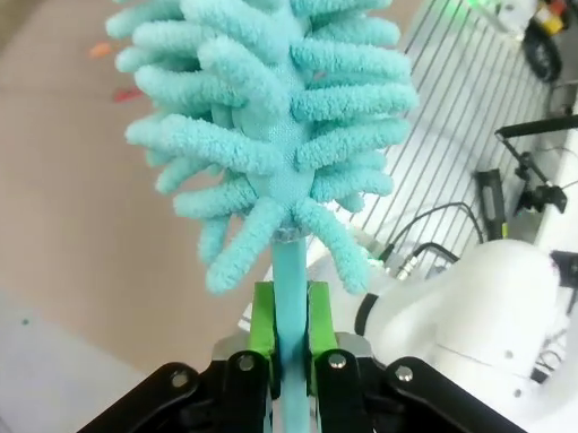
pixel 18,213 to pixel 16,154 dist (centimetres):
6.6
est. distance pixel 68,136 to pixel 408,16 (centimetres):
51.1
direct distance pixel 131,87–pixel 342,180 (centimetres):
39.8
pixel 18,213 range from camera (centimetres):
39.1
sensor-to-pixel 408,16 distance (centimetres):
56.6
depth order pixel 342,180 vs pixel 68,136 - farther:
pixel 68,136
range to pixel 131,87 (centimetres):
43.0
